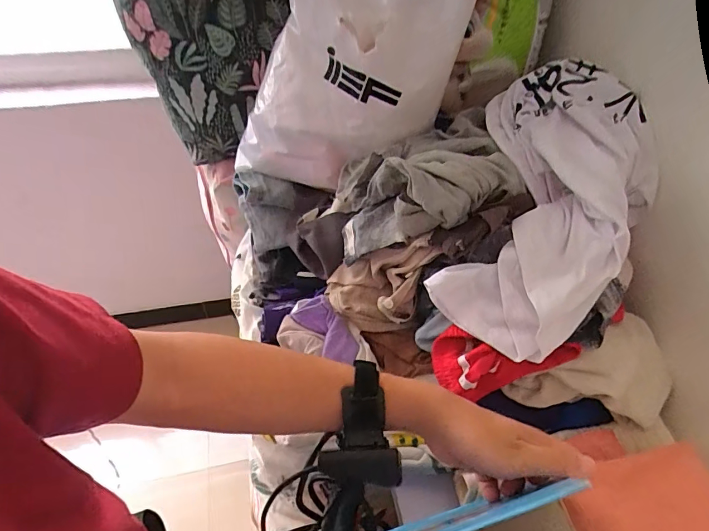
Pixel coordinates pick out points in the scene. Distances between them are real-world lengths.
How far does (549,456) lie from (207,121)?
0.71 metres

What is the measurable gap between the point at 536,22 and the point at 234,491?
928 mm

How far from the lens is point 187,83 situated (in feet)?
2.39

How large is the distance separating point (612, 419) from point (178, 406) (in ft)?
1.59

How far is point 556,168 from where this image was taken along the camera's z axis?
0.49 metres

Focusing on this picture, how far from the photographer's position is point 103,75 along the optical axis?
1124 millimetres

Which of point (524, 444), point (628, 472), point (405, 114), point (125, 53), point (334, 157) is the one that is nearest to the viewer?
point (524, 444)

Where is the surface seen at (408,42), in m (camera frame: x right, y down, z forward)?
(0.061, -0.251, 0.490)

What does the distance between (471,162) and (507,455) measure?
305 mm

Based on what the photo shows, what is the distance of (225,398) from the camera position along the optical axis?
339 millimetres

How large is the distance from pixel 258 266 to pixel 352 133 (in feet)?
0.86

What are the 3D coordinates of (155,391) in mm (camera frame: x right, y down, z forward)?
(-146, 92, 321)

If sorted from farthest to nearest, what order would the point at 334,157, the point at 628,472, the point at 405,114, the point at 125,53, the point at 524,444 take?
the point at 125,53 → the point at 334,157 → the point at 405,114 → the point at 628,472 → the point at 524,444

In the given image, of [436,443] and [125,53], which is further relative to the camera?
[125,53]

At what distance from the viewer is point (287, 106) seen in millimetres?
576

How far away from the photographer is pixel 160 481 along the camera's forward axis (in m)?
0.81

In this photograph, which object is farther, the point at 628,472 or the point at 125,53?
the point at 125,53

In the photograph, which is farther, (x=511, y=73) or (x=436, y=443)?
(x=511, y=73)

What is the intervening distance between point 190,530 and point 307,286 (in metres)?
0.54

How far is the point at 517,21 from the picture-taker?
55.5 centimetres

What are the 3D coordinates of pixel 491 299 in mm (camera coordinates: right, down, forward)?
(147, 36, 469)

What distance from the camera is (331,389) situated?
36.3cm

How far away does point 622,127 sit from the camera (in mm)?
498
